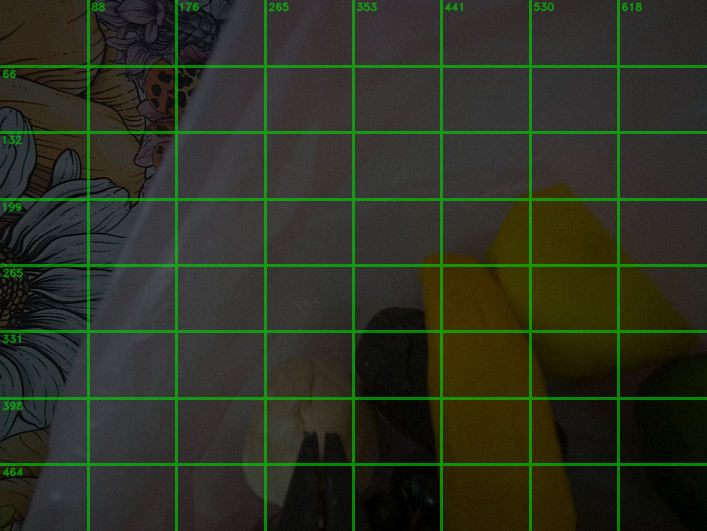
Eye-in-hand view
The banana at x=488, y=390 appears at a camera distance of 9 centimetres.
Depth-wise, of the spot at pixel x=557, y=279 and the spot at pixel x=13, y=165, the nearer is the spot at pixel x=557, y=279.
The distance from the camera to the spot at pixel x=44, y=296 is 30 centimetres.
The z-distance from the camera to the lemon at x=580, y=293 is 10 centimetres.
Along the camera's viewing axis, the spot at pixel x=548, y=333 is 10 centimetres out.
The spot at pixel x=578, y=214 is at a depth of 10 centimetres.
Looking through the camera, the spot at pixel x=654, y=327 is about 9 centimetres away.
